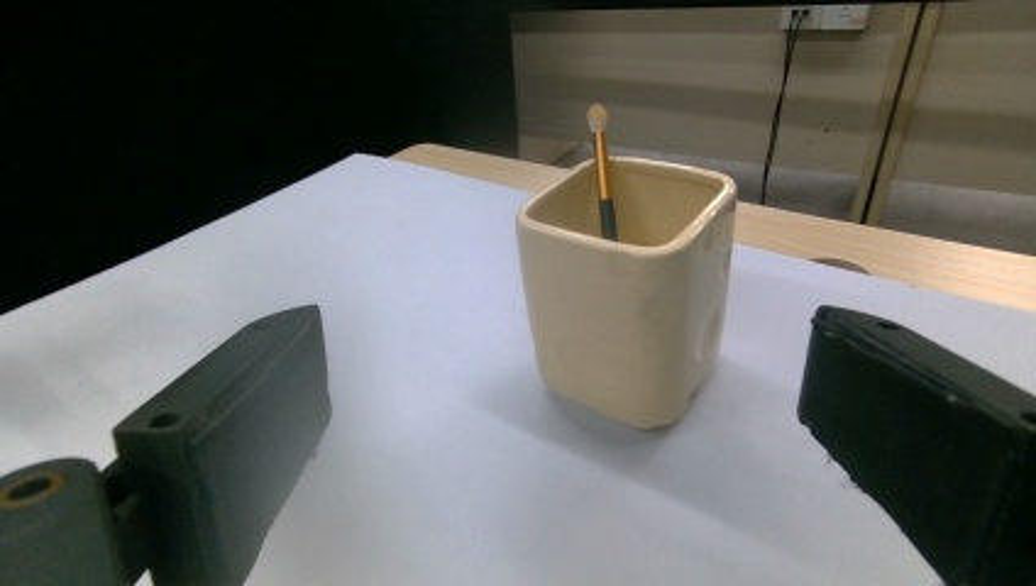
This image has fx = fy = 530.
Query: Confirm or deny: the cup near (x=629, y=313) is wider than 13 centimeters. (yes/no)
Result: No.
